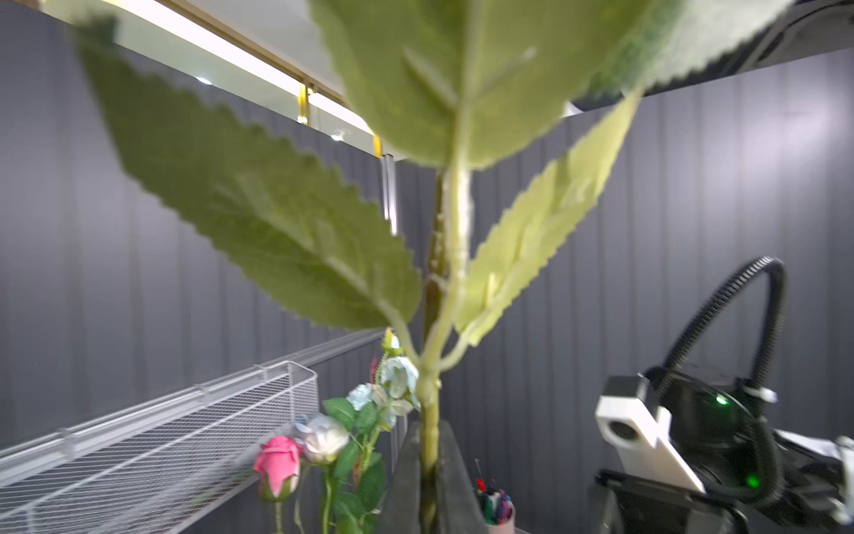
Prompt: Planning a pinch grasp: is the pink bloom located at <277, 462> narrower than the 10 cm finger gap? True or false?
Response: true

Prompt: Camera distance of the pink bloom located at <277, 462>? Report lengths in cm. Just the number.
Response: 33.2

